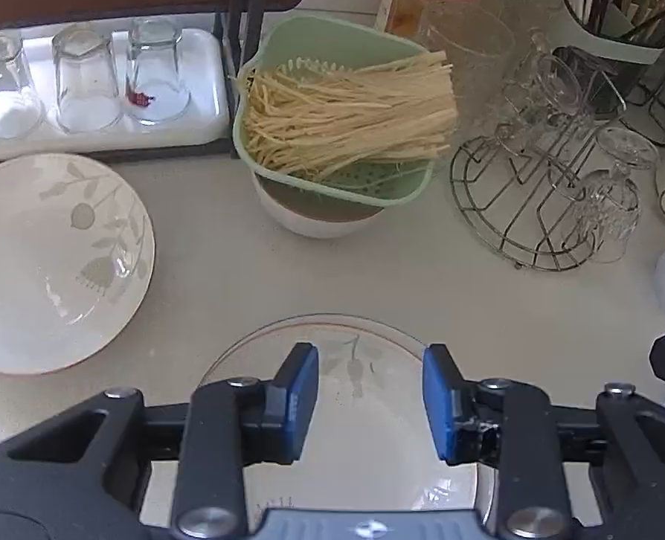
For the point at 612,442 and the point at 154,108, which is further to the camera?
the point at 154,108

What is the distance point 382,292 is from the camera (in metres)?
0.44

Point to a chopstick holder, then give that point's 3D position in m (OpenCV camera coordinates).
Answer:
(613, 14), at (0.300, -0.272, 0.498)

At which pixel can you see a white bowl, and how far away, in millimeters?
(315, 215), 383 millimeters

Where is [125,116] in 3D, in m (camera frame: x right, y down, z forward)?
(-0.187, -0.134, 0.462)

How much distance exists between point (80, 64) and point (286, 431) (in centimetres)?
42.8

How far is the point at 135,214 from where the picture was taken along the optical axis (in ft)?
1.31

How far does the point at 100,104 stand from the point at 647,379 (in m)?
0.56

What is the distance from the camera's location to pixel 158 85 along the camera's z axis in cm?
45.3

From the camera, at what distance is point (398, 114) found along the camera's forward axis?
14.04 inches

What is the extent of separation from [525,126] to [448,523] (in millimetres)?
470

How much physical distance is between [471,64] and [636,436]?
39.6 cm

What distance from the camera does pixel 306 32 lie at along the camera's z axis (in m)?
0.39

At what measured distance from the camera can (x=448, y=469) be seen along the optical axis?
36.1 centimetres

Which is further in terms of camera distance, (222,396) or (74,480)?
(222,396)

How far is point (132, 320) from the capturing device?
387 mm

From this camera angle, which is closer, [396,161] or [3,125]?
[396,161]

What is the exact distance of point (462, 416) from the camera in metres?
0.10

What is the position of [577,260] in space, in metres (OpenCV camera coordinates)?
(0.237, -0.007, 0.506)

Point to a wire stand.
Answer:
[538, 193]
